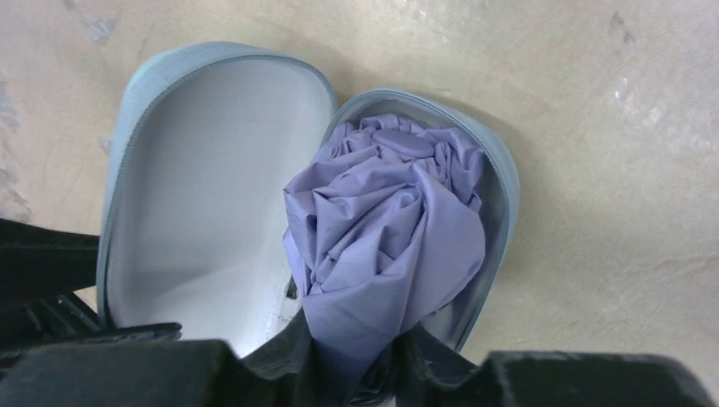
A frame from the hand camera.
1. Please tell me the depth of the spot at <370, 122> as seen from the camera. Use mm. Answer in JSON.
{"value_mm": 131}
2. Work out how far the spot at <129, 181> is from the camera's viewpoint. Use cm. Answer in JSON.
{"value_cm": 12.5}
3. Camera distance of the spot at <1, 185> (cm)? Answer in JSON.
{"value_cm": 31.7}
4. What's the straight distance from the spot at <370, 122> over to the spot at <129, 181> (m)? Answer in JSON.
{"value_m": 0.086}
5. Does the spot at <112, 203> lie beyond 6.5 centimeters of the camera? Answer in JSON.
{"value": true}
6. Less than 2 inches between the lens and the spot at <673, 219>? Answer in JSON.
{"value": false}
